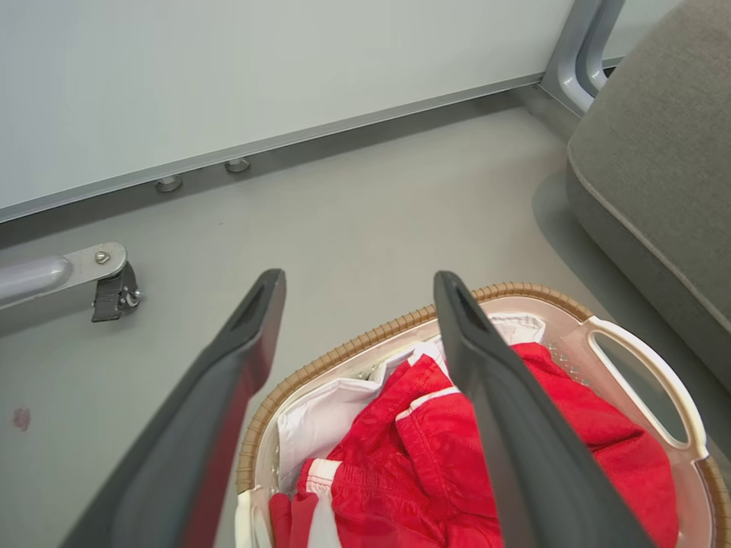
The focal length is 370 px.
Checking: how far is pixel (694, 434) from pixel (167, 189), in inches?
25.2 inches.

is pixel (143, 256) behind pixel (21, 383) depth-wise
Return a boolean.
True

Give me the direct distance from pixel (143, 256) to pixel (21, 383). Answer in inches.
7.7 inches.

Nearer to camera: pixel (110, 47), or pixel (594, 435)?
Pixel (594, 435).

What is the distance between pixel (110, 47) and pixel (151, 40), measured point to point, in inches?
1.5 inches.

